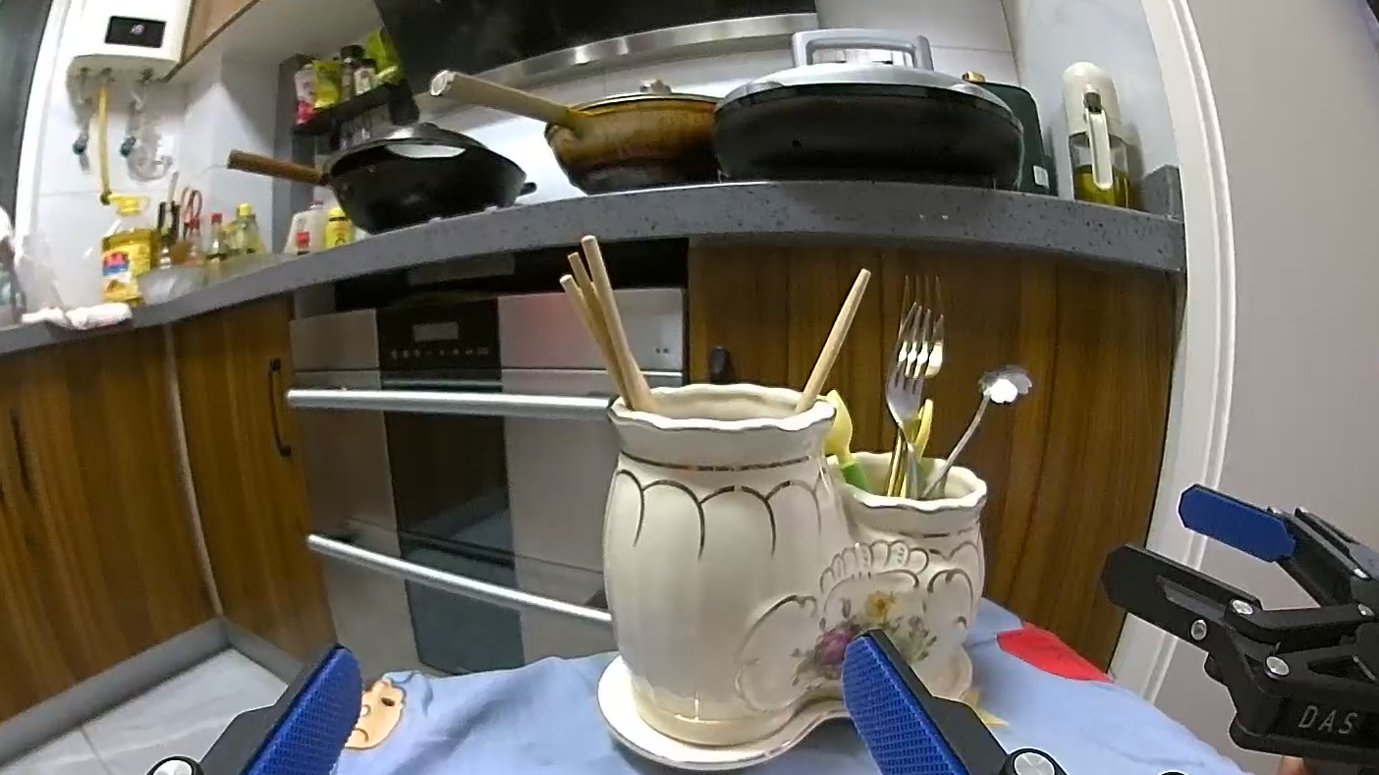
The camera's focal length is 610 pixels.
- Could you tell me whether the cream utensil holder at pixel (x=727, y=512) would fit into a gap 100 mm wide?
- Yep.
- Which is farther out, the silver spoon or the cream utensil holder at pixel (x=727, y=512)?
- The silver spoon.
